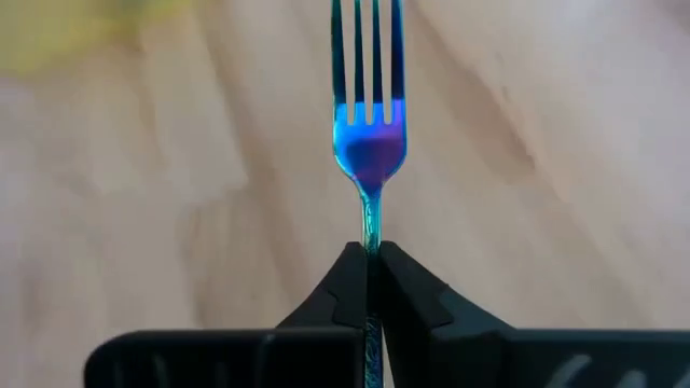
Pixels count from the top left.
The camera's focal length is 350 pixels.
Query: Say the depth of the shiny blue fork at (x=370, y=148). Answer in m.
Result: 0.101 m
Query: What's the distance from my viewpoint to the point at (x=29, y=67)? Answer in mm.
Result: 240 mm
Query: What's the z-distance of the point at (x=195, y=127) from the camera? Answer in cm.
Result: 19.9 cm
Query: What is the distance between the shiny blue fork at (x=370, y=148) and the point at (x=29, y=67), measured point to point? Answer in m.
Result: 0.275 m
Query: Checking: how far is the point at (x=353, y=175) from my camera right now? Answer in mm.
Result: 101 mm
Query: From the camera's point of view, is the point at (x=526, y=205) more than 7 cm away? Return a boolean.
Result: true
